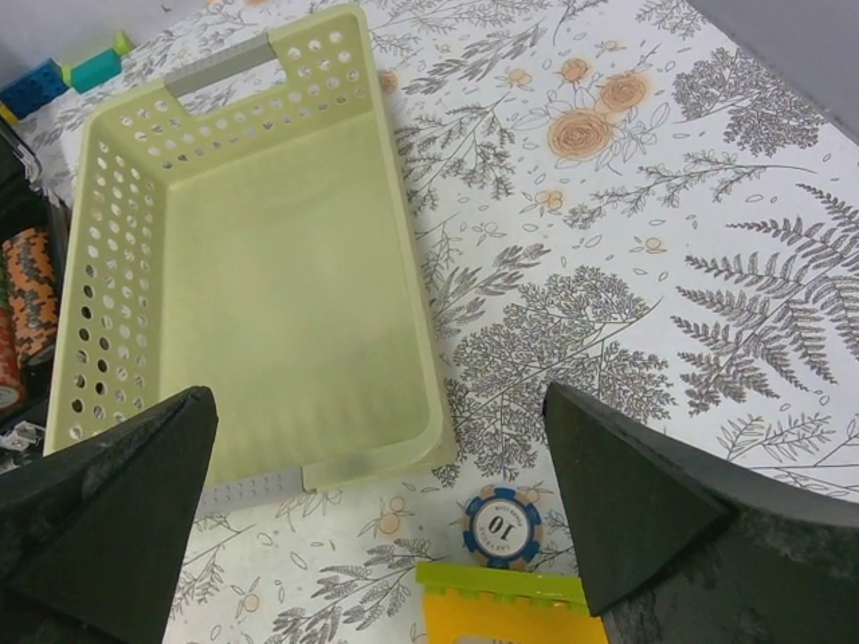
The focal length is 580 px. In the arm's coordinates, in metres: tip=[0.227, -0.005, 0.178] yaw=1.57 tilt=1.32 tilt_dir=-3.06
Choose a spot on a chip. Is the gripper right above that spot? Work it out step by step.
Chip: at (503, 530)
Spot straight below the gripper: (488, 498)
Error right in the picture ≈ 0.006 m
Error up in the picture ≈ -0.016 m
Picture right, in the arm's axes = (cos(yaw), sin(yaw)) = (cos(1.57), sin(1.57)) = (0.001, 1.000)
Picture up, in the arm's axes = (-sin(yaw), cos(yaw)) = (-1.000, 0.001)
Move = error right · picture right + error up · picture up = 0.006 · (0.001, 1.000) + (-0.016) · (-1.000, 0.001) = (0.016, 0.006) m
Goal = tip + move = (0.227, -0.005) + (0.016, 0.006) = (0.243, 0.001) m
Distance to move = √(0.016² + 0.006²) = 0.017 m
Lined up (within 0.02 m)? 0.017 < 0.02, so yes
